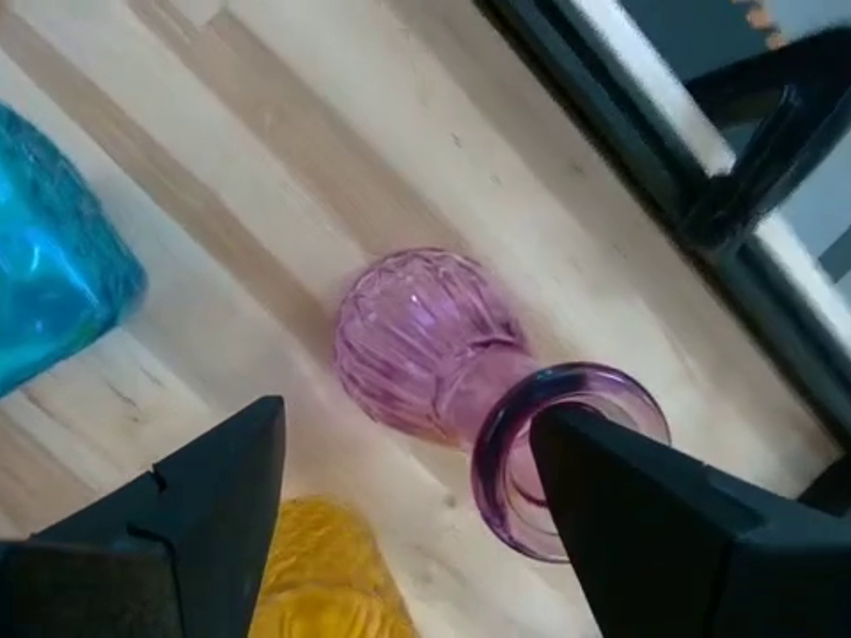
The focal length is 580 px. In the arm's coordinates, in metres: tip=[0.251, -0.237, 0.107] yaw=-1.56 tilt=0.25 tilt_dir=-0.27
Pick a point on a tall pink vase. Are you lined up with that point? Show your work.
Tall pink vase: at (424, 346)
Spot straight below the gripper: (375, 336)
Gap right in the picture ~ 0.016 m
Gap up in the picture ~ -0.003 m
Picture right, in the arm's axes = (cos(yaw), sin(yaw)) = (cos(-1.56), sin(-1.56)) = (0.011, -1.000)
Picture up, in the arm's axes = (-sin(yaw), cos(yaw)) = (1.000, 0.011)
Move = gap right * picture right + gap up * picture up = 0.016 * (0.011, -1.000) + (-0.003) * (1.000, 0.011) = (-0.003, -0.016) m
New position = tip + move = (0.251, -0.237) + (-0.003, -0.016) = (0.248, -0.253) m
Distance to move = sqrt((-0.003)**2 + (-0.016)**2) = 0.016 m
Lined up (within 0.02 m)? 0.016 < 0.02, so yes
